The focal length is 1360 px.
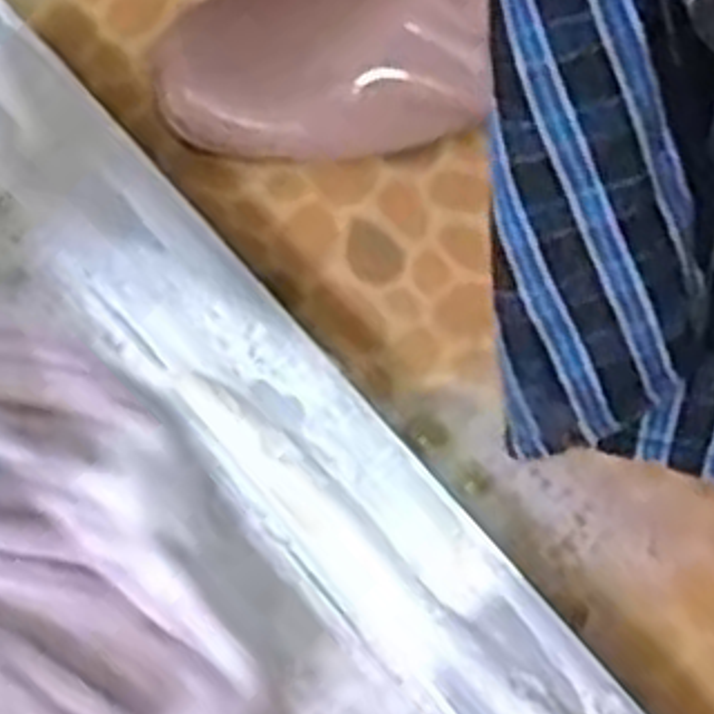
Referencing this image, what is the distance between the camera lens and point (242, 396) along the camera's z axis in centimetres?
48.4

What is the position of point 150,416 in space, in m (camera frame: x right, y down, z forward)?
(-0.073, 0.021, 0.480)

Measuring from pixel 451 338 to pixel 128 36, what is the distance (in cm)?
18.7

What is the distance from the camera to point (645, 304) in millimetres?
343

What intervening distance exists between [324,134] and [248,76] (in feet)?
0.12

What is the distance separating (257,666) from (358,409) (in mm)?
100

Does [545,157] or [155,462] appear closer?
[545,157]

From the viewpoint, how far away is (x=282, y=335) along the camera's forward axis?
19.67 inches

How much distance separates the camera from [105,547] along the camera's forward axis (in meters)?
0.45

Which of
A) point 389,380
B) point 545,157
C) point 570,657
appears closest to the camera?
point 545,157

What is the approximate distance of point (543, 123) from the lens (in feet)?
1.04

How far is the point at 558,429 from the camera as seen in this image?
0.36m

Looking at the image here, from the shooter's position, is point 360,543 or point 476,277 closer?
point 360,543

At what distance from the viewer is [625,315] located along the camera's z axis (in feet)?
1.14

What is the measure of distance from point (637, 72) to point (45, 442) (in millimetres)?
240

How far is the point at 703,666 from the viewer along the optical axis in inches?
19.35

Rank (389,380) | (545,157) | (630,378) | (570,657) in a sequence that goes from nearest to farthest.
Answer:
1. (545,157)
2. (630,378)
3. (570,657)
4. (389,380)

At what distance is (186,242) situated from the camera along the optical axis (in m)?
0.51

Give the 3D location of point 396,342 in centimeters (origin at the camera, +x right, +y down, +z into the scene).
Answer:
(1.4, -0.5, 53.4)

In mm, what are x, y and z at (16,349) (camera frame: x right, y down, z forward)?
(-120, -3, 475)

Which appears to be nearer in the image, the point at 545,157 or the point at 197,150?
the point at 545,157

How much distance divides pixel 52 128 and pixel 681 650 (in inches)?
12.00

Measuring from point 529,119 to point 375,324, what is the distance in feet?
0.73
